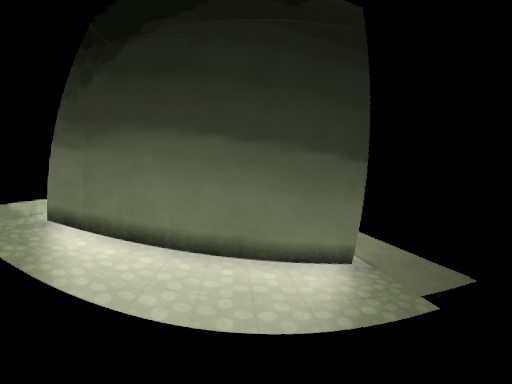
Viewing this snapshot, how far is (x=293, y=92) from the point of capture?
161.2 cm

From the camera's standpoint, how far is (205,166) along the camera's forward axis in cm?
157.6

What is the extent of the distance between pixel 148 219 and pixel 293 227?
112.0 cm

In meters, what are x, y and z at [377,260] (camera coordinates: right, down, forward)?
(1.192, 0.672, 1.871)

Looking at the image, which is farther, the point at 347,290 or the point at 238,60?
the point at 238,60

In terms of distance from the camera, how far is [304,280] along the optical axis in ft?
4.39

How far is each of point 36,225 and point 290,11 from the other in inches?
118.64

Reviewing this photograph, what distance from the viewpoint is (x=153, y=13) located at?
1445mm

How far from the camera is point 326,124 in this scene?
1.65 m

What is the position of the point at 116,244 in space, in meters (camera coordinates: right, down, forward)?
(-1.056, 0.397, 1.410)

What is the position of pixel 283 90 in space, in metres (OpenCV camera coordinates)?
(0.216, -0.798, 1.604)

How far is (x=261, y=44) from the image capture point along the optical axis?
1566mm

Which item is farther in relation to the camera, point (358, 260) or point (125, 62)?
point (358, 260)

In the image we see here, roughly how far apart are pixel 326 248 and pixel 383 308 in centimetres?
77.5

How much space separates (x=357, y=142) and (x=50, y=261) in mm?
2351

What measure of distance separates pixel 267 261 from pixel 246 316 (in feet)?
2.60

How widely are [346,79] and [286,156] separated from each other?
36.01 inches

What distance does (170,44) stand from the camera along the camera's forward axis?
4.886 ft

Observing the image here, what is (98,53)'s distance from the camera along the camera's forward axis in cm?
141.3

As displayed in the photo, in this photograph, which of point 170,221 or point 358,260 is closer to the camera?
point 170,221

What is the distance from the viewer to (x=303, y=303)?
103.0 cm
